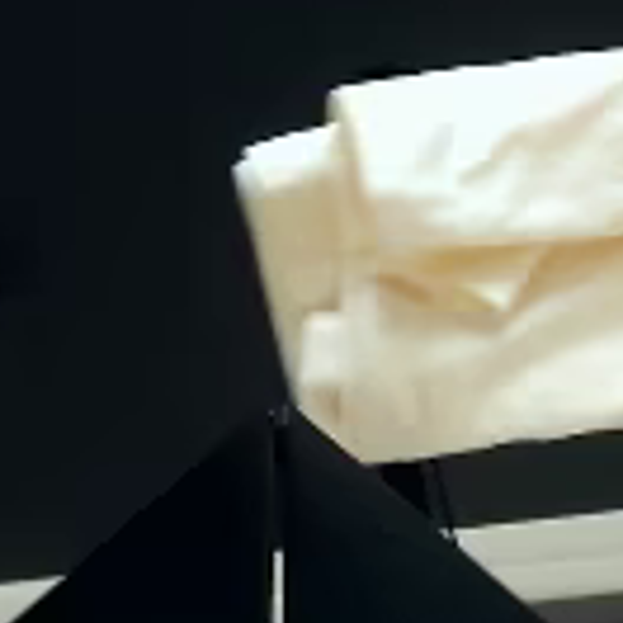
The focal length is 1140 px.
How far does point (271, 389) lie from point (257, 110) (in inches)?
3.97

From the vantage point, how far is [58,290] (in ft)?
1.361

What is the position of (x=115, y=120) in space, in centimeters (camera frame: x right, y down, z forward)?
(-7.0, -6.8, 40.0)

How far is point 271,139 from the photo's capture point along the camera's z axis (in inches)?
15.63

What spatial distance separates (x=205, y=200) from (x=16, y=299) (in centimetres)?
8.1

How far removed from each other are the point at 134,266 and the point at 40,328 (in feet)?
0.143

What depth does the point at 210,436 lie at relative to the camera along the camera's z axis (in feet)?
1.380

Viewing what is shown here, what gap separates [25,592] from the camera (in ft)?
1.431

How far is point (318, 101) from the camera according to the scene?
0.393 meters

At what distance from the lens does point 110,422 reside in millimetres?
424

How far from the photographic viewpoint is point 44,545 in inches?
17.18

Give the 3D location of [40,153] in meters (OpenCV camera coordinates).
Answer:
(-0.098, -0.057, 0.405)

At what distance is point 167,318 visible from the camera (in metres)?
0.414

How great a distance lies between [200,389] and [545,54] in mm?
170

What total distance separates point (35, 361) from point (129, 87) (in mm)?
108

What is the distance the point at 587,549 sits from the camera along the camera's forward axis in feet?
1.360

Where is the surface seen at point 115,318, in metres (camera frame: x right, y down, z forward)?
(-0.072, 0.003, 0.415)

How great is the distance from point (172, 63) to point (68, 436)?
145 millimetres
